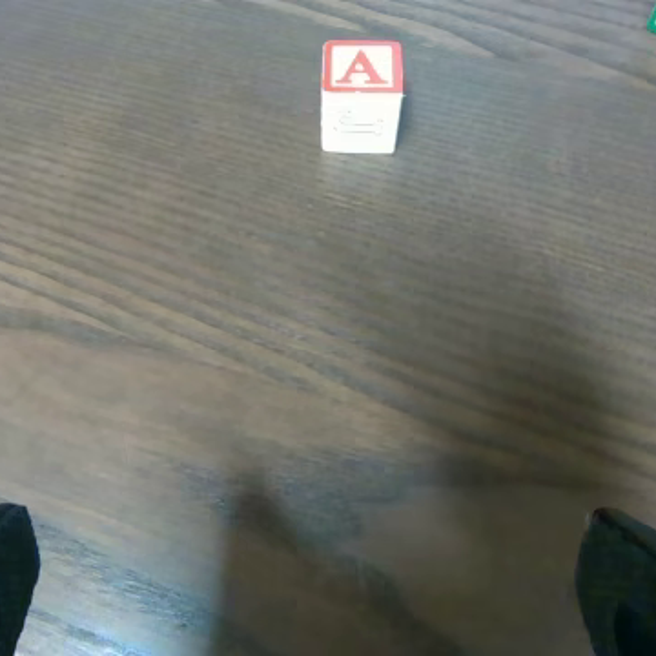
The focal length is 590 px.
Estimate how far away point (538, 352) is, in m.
0.199
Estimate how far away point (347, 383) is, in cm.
19.5
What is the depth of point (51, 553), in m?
0.173
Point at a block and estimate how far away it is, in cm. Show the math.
Position in the image: (359, 62)
Edges: (361, 41), (361, 152)
Size in the image = 152 - 41 = 111 px
Real size ≈ 4.1 cm
Depth = focal length · real size / size in the image = 590 · 4.1 / 111 = 21.8 cm
